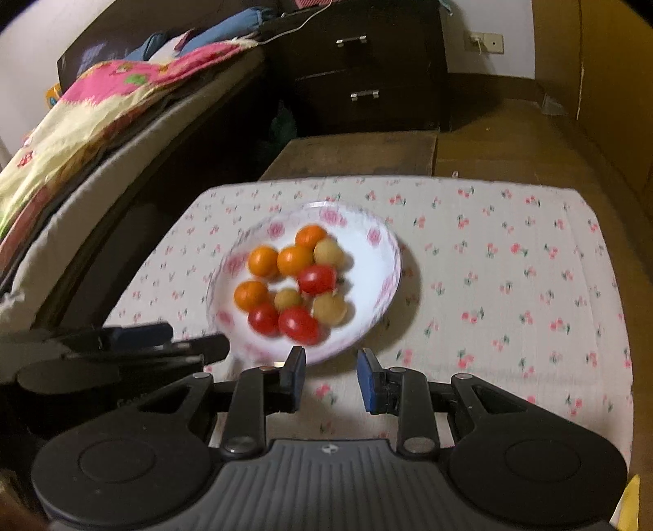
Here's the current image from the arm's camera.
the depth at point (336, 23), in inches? 26.3 inches.
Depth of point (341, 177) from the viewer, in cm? 39.5 centimetres.
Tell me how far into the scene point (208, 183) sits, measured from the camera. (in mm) 629 millimetres.
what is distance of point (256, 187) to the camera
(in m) 0.447 metres.
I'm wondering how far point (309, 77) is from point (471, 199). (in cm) 83.3 centimetres.
